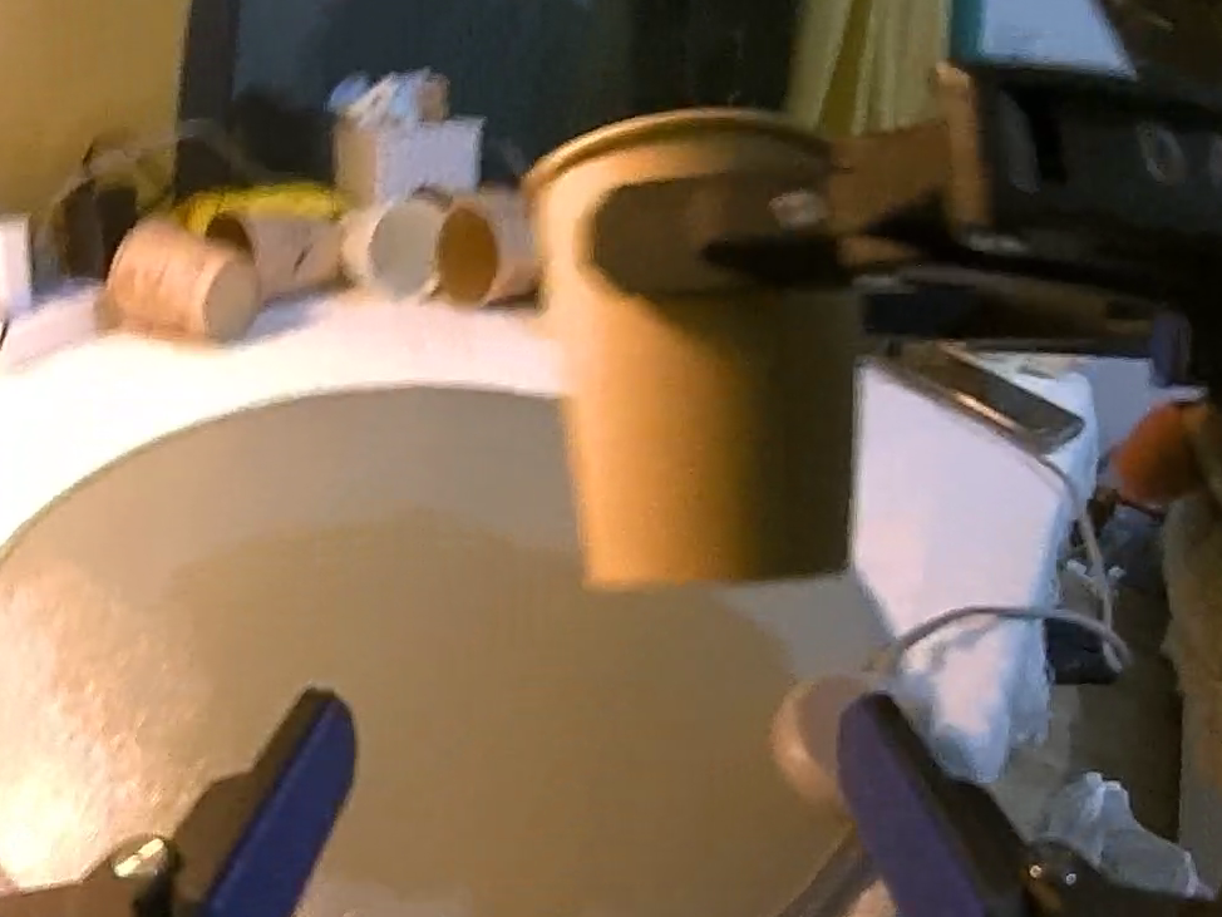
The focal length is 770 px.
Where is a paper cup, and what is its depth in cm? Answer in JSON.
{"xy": [709, 407], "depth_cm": 11.5}
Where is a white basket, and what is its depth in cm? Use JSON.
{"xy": [382, 163], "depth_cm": 52.7}
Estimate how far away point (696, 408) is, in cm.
11.5
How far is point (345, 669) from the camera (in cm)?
20.0
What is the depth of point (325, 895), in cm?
14.1
